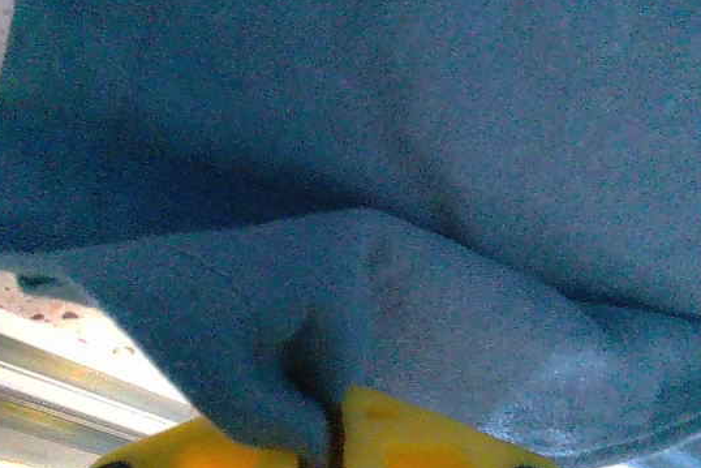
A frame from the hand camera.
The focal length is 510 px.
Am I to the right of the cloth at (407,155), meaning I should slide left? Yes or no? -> no
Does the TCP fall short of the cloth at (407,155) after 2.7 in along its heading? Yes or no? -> no
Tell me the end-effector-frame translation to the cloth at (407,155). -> 0.7 in to the right, then 1.5 in up, then 1.2 in forward
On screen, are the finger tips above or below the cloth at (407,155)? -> below
